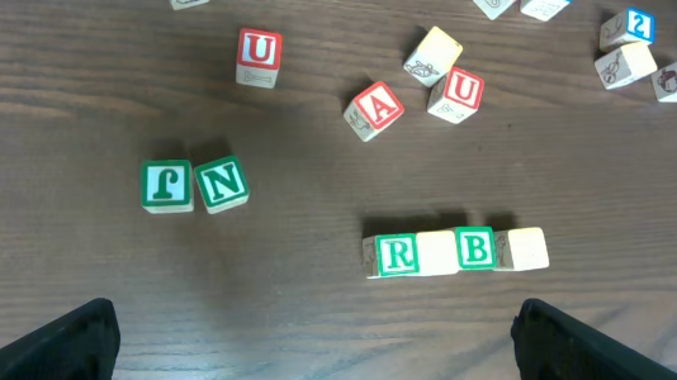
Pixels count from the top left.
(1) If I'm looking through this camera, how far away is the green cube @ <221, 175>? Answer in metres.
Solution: ~0.269 m.
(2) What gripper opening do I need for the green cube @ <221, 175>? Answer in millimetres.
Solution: ~29 mm.
